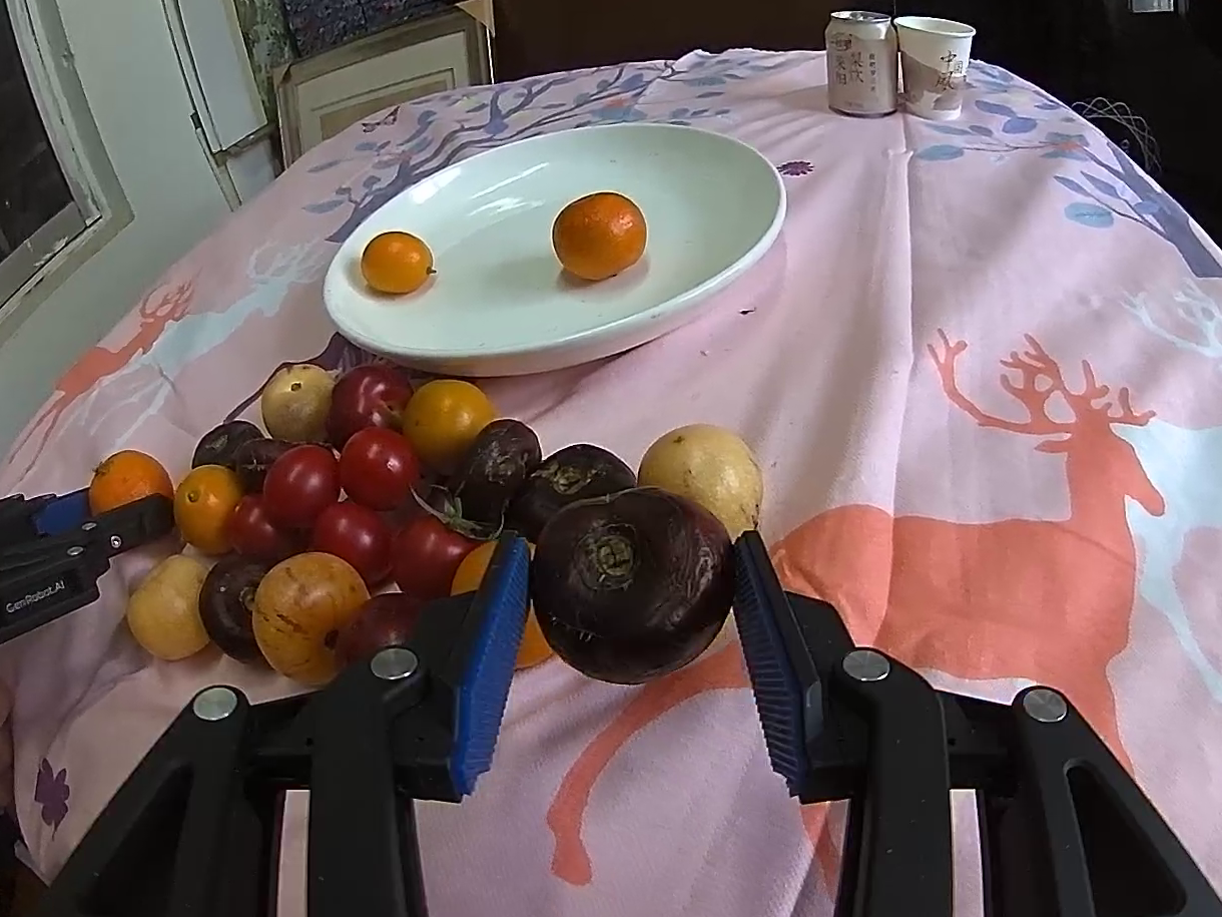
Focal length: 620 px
<question>In a horizontally mirrored copy of this shot, the paper cup near (933, 66) sits on which side of the dark purple round fruit near (635, 587), right or left?</question>
<answer>Left.</answer>
<question>If pixel rows were numbered from the bottom of the photo upward, which of the drink can near (862, 63) or the dark purple round fruit near (635, 587) would sit on a lower-numbered row?</question>
<answer>The dark purple round fruit.</answer>
